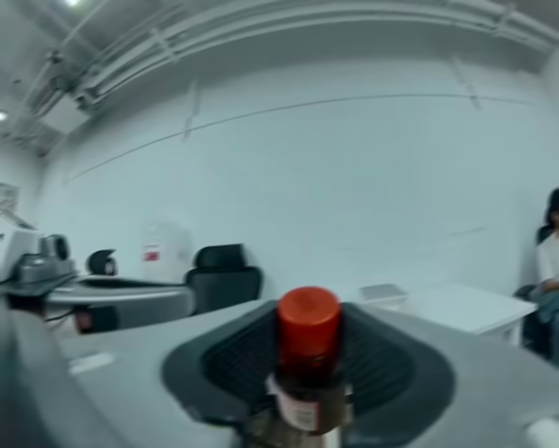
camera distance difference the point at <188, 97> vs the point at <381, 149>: 49.3 cm
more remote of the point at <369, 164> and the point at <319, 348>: the point at <369, 164>
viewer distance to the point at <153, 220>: 156.7 cm
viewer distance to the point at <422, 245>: 103.3 cm
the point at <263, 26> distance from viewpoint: 112.4 cm
